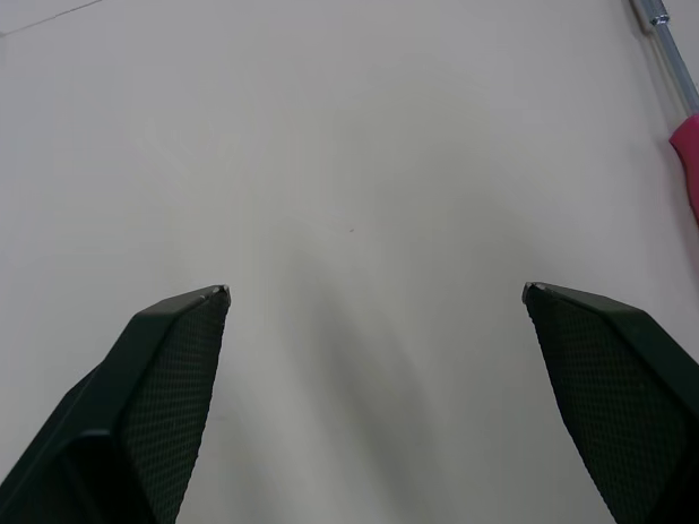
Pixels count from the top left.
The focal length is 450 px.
point <657, 56> distance to camera:
20.6 centimetres.
3D distance between point <657, 56> and point <405, 336>:
17.9 centimetres.
camera-to-point <312, 504> distance:
15.0 centimetres.
